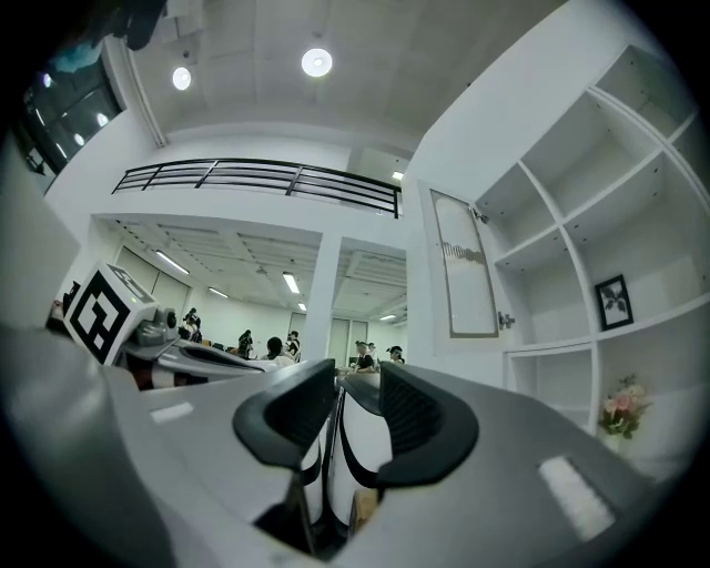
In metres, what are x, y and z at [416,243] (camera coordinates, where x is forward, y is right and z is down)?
(1.644, 0.612, -0.374)

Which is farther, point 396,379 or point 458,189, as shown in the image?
point 458,189

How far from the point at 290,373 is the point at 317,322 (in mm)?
1408

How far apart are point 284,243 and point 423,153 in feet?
7.357

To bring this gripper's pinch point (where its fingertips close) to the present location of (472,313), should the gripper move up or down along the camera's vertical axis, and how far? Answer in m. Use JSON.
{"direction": "down", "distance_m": 0.044}

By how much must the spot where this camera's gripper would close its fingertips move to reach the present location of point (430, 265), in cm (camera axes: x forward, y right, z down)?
(34.6, 21.8, -9.3)

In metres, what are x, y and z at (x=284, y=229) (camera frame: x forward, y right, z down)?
(1.678, -0.781, -0.548)

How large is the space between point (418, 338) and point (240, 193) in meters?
2.484

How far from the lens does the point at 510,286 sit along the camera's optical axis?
502 millimetres

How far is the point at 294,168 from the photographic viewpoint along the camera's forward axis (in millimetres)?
2181

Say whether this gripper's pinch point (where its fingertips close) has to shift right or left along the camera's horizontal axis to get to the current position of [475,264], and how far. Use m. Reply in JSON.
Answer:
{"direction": "right", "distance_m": 0.405}

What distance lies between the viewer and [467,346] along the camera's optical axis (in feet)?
1.257

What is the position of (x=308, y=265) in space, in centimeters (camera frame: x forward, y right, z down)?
(294.3, -86.8, -25.6)

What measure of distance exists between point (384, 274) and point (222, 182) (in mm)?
3042

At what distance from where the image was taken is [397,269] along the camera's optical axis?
2754mm

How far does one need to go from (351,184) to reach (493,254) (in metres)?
2.267

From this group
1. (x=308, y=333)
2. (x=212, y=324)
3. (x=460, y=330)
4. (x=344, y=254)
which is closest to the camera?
(x=460, y=330)

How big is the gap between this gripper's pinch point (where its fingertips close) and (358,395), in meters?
0.818

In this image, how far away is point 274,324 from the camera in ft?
17.477

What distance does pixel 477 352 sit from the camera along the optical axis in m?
0.382

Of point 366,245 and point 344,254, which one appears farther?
point 344,254

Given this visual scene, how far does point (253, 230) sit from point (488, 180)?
2208 millimetres

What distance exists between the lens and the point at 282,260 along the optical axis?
283.3cm

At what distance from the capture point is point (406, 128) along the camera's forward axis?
267.9 centimetres

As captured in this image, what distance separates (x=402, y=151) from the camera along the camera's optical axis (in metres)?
2.830

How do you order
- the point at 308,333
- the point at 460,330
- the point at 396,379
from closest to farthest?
the point at 396,379
the point at 460,330
the point at 308,333
